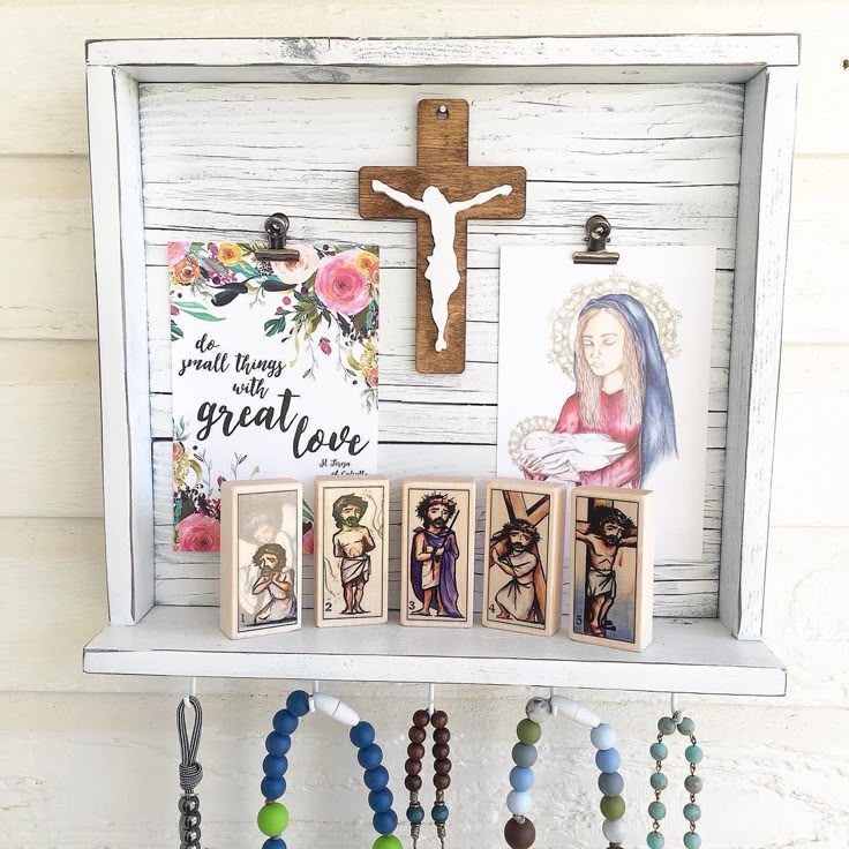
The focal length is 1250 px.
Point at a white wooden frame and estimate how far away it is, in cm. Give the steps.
Location: (445, 64)
Edges: (99, 242), (786, 231)
Span in the image = sqrt((786 - 99)^2 + (242 - 231)^2) = 687 px
True span ≈ 39.5 cm
Depth = focal length * true span / span in the image = 1250 * 39.5 / 687 = 71.9 cm
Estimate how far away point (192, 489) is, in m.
0.763
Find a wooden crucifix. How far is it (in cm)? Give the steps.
Location: (441, 223)
Edges: (438, 373), (443, 100)
Span in the image = sqrt((443 - 438)^2 + (373 - 100)^2) = 273 px
True span ≈ 16.1 cm
Depth = focal length * true span / span in the image = 1250 * 16.1 / 273 = 73.7 cm
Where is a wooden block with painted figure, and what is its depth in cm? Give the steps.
Location: (611, 566)
Edges: (610, 487), (613, 647)
Span in the image = sqrt((613 - 610)^2 + (647 - 487)^2) = 160 px
True span ≈ 9.2 cm
Depth = focal length * true span / span in the image = 1250 * 9.2 / 160 = 71.9 cm
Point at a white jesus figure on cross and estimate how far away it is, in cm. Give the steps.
Location: (442, 242)
Edges: (435, 186), (444, 348)
Span in the image = sqrt((444 - 435)^2 + (348 - 186)^2) = 162 px
True span ≈ 9.7 cm
Depth = focal length * true span / span in the image = 1250 * 9.7 / 162 = 74.8 cm
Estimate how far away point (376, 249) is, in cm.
75.4
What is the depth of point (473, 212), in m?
0.743
